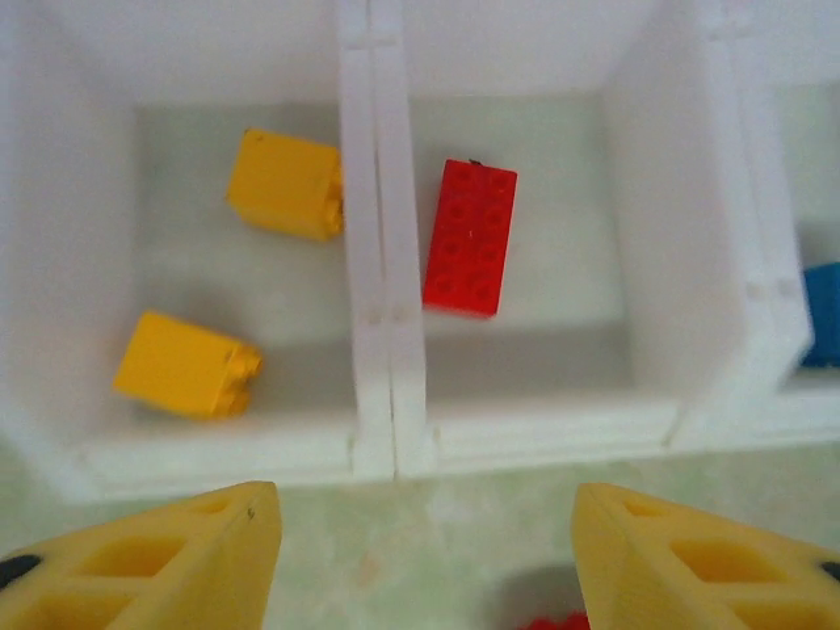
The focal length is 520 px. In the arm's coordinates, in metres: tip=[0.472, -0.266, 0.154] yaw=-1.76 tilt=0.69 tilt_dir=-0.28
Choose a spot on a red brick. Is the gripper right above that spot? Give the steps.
Red brick: pixel (469, 236)
Spot straight below the gripper: (407, 444)
Offset right in the image ≈ 0.025 m
Offset up in the image ≈ 0.083 m
Image right, in the arm's axes = (cos(yaw), sin(yaw)) = (cos(-1.76), sin(-1.76)) = (-0.188, -0.982)
Image up, in the arm's axes = (-sin(yaw), cos(yaw)) = (0.982, -0.188)
Move = offset right · image right + offset up · image up = 0.025 · (-0.188, -0.982) + 0.083 · (0.982, -0.188) = (0.077, -0.040) m
Goal = tip + move = (0.472, -0.266) + (0.077, -0.040) = (0.549, -0.306) m
Length of the move = √(0.077² + (-0.040)²) = 0.087 m
Lined up (within 0.02 m)? 0.087 ≥ 0.02, so no
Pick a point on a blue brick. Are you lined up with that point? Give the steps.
Blue brick: pixel (820, 314)
Spot straight below the gripper: (407, 444)
Offset right in the image ≈ 0.176 m
Offset up in the image ≈ 0.054 m
Image right, in the arm's axes = (cos(yaw), sin(yaw)) = (cos(-1.76), sin(-1.76)) = (-0.188, -0.982)
Image up, in the arm's axes = (-sin(yaw), cos(yaw)) = (0.982, -0.188)
Move = offset right · image right + offset up · image up = 0.176 · (-0.188, -0.982) + 0.054 · (0.982, -0.188) = (0.020, -0.183) m
Goal = tip + move = (0.472, -0.266) + (0.020, -0.183) = (0.492, -0.449) m
Length of the move = √(0.020² + (-0.183)²) = 0.184 m
Lined up (within 0.02 m)? 0.184 ≥ 0.02, so no
